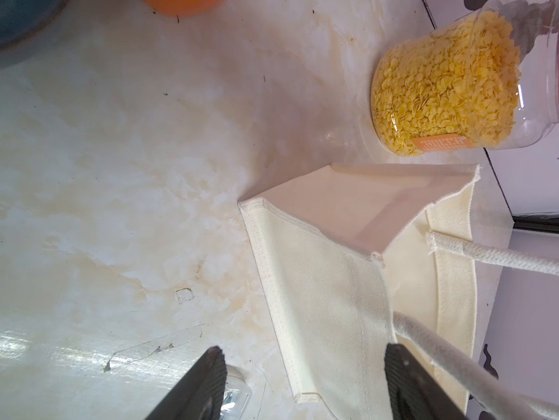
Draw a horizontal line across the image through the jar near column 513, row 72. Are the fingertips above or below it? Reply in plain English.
In the image, the fingertips are below the jar near column 513, row 72.
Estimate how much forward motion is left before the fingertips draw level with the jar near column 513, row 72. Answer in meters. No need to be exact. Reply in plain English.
Something like 0.20 m.
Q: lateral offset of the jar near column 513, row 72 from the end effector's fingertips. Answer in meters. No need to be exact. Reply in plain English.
My estimate is 0.19 m to the right.
